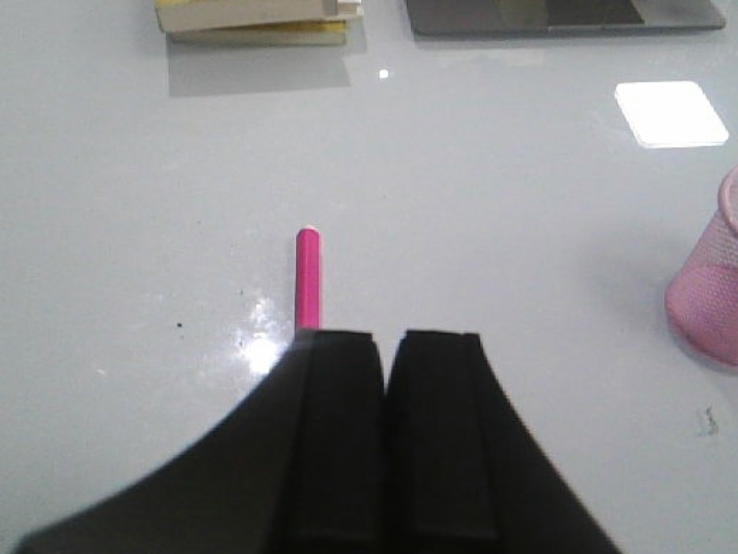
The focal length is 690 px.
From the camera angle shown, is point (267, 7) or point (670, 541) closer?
point (670, 541)

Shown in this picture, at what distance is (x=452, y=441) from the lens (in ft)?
0.288

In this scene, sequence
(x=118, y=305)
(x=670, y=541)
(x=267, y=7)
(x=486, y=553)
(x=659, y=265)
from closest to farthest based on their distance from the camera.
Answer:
1. (x=486, y=553)
2. (x=670, y=541)
3. (x=118, y=305)
4. (x=659, y=265)
5. (x=267, y=7)

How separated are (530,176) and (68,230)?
32.9cm

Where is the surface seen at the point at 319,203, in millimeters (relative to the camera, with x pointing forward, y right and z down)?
(495, -35, -53)

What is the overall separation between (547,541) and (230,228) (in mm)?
425

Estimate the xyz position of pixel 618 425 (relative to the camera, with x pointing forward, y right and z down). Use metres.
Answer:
(0.396, 0.140, 0.083)

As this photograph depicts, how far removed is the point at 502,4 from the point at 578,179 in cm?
22.9

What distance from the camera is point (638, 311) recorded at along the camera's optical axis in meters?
0.444

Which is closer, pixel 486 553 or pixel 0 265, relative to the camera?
pixel 486 553

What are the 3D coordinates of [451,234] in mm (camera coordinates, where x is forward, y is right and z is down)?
(480, 57, -30)

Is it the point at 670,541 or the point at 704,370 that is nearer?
the point at 670,541

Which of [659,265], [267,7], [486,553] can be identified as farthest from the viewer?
[267,7]

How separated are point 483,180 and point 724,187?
176 millimetres

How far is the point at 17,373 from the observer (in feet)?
1.338

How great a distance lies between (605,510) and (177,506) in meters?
0.341

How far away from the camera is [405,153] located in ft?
1.736

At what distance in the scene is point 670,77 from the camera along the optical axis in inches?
23.56

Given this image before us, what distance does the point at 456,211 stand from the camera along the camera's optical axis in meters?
0.493

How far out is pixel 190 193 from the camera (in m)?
0.498

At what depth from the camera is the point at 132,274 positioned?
1.486 ft

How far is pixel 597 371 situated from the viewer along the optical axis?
1.369ft
